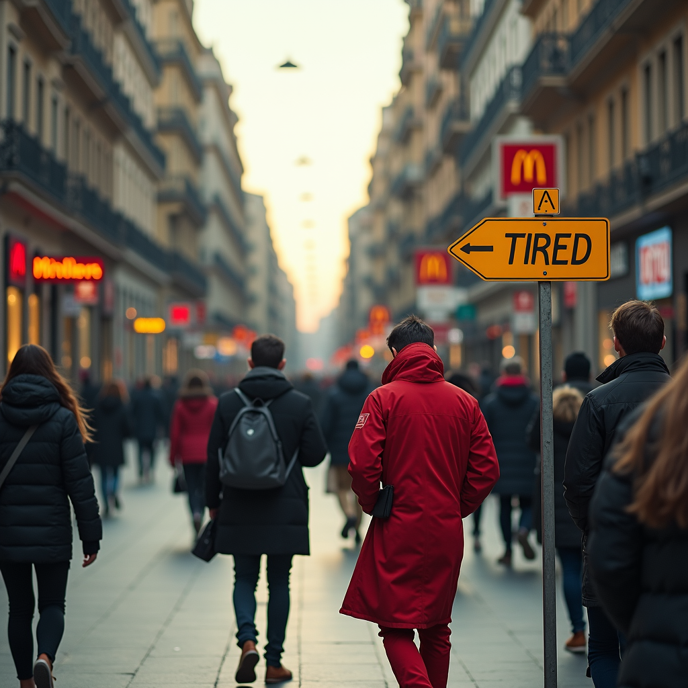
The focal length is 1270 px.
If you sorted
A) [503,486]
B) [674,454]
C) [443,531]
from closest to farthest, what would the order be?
1. [674,454]
2. [443,531]
3. [503,486]

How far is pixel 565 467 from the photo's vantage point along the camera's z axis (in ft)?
18.9

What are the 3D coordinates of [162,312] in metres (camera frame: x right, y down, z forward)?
(-7.83, -1.38, 55.06)

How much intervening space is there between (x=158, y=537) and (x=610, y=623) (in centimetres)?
933

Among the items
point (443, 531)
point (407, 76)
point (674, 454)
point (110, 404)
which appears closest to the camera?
point (674, 454)

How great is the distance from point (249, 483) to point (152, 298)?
146ft

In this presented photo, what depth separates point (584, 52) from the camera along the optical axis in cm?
2705

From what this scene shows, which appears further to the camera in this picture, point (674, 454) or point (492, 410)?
point (492, 410)

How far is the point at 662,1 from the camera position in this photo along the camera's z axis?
22062mm

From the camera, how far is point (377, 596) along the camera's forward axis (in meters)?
5.54

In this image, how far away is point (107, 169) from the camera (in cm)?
3972

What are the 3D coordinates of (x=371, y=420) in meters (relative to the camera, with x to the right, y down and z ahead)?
(0.12, 0.34, 5.65)

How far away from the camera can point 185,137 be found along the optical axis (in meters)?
61.6

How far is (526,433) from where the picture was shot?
41.1 ft

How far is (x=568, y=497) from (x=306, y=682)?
2.18m

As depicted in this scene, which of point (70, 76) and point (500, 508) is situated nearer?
point (500, 508)

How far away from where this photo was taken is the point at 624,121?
26.7 m

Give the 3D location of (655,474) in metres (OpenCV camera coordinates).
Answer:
(0.77, 0.32, 3.16)

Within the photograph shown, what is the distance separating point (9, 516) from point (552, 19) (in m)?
28.7

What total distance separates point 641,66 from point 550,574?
20.5 metres

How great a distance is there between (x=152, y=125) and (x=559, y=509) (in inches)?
1759

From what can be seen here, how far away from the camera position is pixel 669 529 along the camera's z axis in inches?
128
